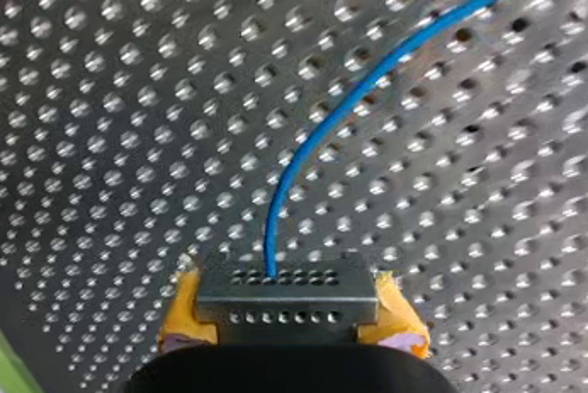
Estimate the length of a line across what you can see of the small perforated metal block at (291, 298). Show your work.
Physical size ≈ 4.0 cm
Opposite edges: (197, 298), (376, 298)
Size in pixels = 376 - 197 = 179 px
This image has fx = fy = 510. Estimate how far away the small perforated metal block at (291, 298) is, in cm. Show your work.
Distance from the camera = focal length · physical size / size in pixels = 510 · 4.0 / 179 = 11.4 cm
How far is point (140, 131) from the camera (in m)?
0.256
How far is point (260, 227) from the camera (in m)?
0.271
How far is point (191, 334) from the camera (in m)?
0.113
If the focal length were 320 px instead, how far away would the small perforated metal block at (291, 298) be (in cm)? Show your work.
Distance from the camera = focal length · physical size / size in pixels = 320 · 4.0 / 179 = 7.2 cm
